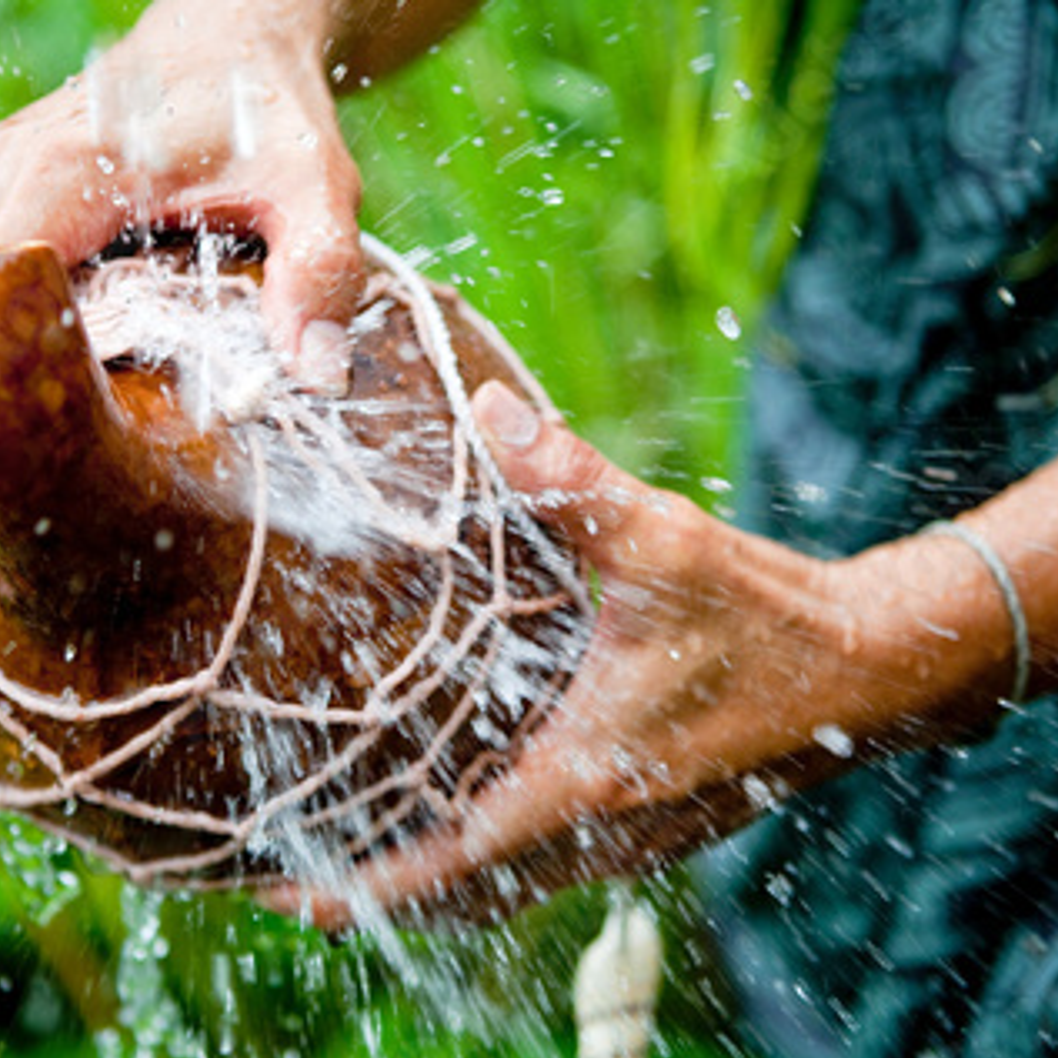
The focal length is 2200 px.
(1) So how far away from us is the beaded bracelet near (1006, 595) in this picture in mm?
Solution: 532 mm
